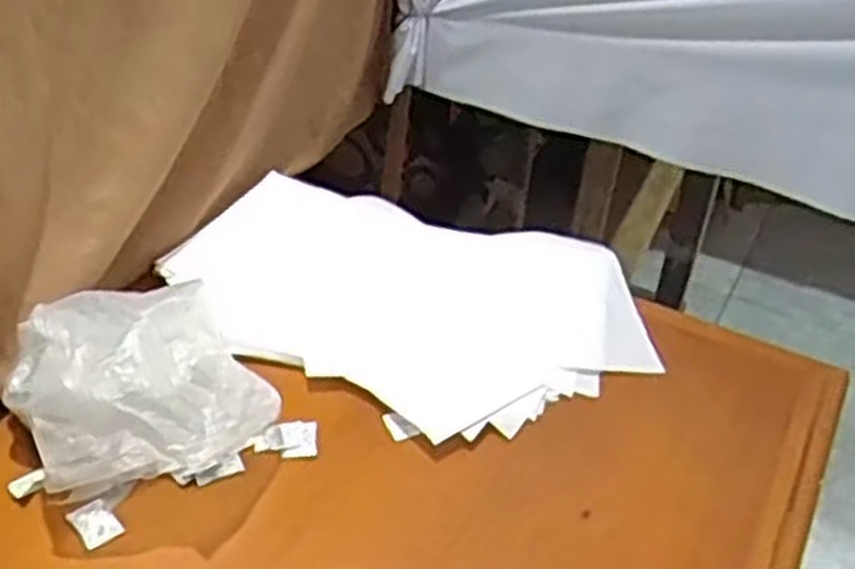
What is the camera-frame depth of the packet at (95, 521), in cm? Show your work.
Opposite edges: (82, 505), (108, 543)
True size parallel to the image plane ≈ 3.5 cm
Size in pixels = √((108 − 82)² + (543 − 505)²) = 46 px
Focal length ≈ 990 px
Depth = focal length × true size ÷ size in pixels = 990 × 3.5 ÷ 46 = 75.3 cm
